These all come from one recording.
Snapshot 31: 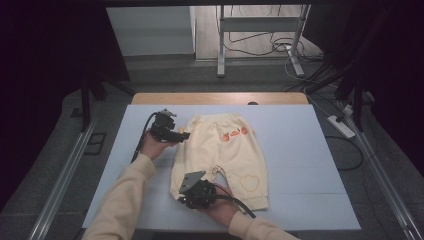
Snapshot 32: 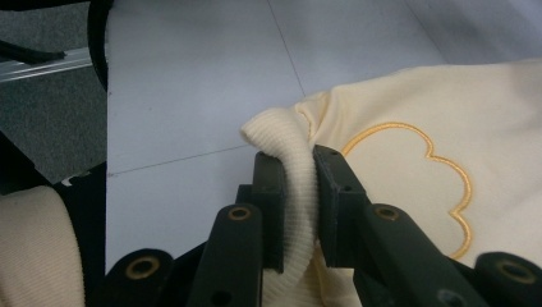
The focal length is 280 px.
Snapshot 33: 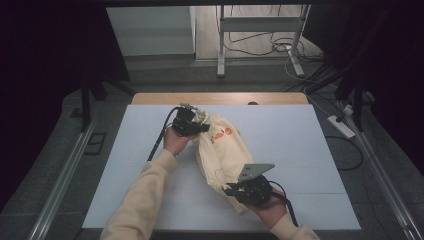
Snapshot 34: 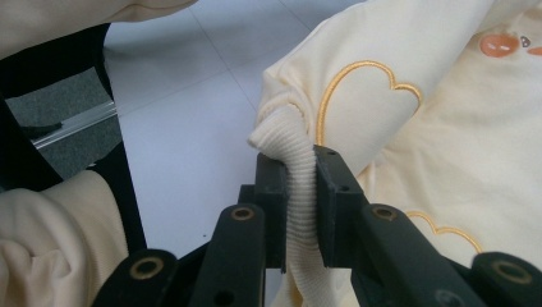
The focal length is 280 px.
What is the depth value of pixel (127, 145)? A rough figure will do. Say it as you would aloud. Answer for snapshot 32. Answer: Fourteen centimetres
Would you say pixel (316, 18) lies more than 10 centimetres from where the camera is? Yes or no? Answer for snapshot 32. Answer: Yes
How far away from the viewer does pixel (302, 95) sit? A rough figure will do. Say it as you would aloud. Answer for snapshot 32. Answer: Sixteen centimetres
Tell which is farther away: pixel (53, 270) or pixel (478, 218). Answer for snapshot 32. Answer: Pixel (53, 270)
